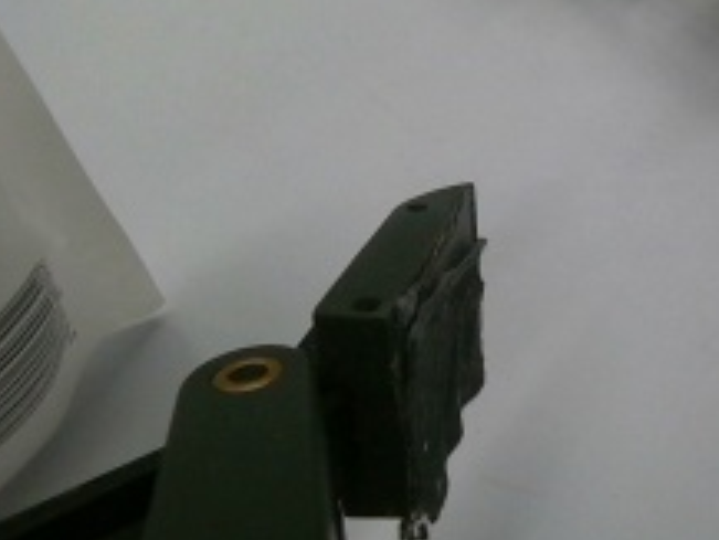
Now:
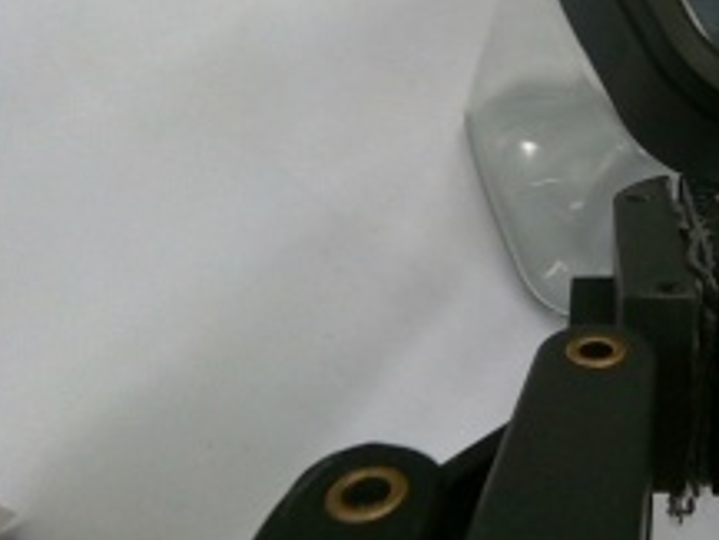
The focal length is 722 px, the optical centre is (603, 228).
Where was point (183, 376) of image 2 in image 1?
[287, 227]
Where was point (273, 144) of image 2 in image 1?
[366, 73]
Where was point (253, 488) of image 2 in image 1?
hidden
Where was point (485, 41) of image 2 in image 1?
[542, 11]
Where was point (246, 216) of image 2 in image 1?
[342, 122]
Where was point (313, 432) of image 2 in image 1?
hidden
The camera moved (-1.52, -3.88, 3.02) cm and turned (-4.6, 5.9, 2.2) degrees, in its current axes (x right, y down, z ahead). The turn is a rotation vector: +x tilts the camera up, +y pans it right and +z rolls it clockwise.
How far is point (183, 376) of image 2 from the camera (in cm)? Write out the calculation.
In image 1: (287, 227)
Lens distortion: small
With the camera's turn undone = (287, 227) rotated by (4.6, -5.9, -2.2) degrees = (192, 182)
Parallax in y = 182 − 376 = -194 px
Pixels from centre = 182 − 228 = -46 px
Depth = (focal length × move down − pixels from centre × move ahead) ÷ parallax = (722 × (-3.88) − (-46) × 3.02) ÷ (-194) = (-2801.36 − (-138.92)) ÷ (-194) = -2662.44 ÷ (-194) = 13.7 cm
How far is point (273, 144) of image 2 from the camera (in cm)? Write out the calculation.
In image 1: (366, 73)
Lens distortion: small
With the camera's turn undone = (366, 73) rotated by (4.6, -5.9, -2.2) degrees = (267, 15)
Parallax in y = 15 − 144 = -129 px
Pixels from centre = 15 − 228 = -213 px
Depth = (focal length × move down − pixels from centre × move ahead) ÷ parallax = (722 × (-3.88) − (-213) × 3.02) ÷ (-129) = (-2801.36 − (-643.26)) ÷ (-129) = -2158.1 ÷ (-129) = 16.7 cm
